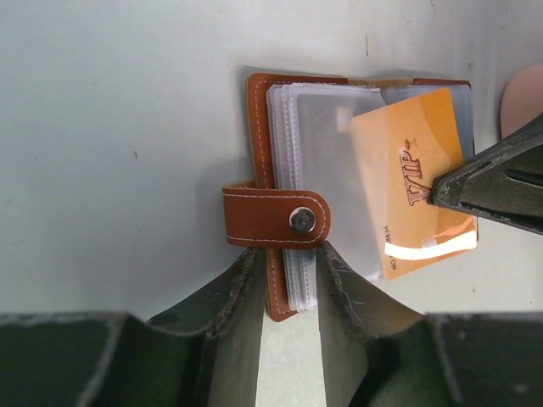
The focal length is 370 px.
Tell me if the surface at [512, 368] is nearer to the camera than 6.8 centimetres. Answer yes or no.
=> Yes
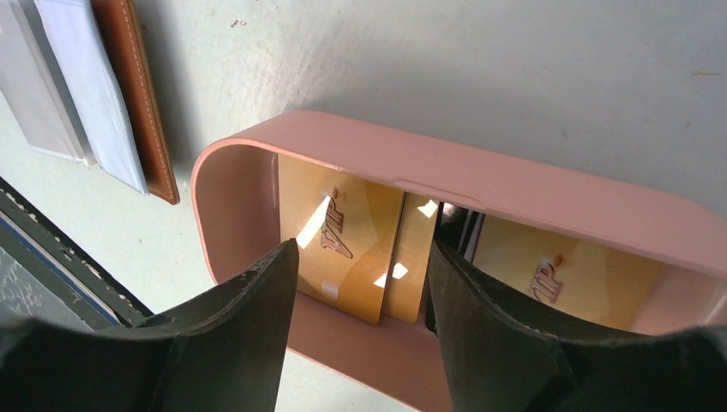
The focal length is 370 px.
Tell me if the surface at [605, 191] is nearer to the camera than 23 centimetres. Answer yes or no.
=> Yes
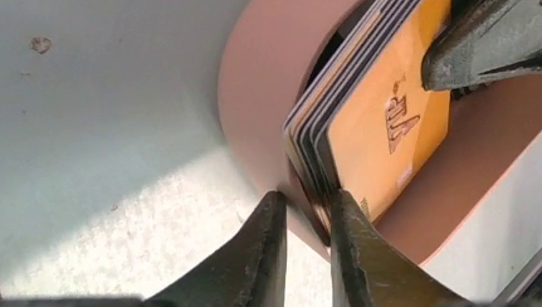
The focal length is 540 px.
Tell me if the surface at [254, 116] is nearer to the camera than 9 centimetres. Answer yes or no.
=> No
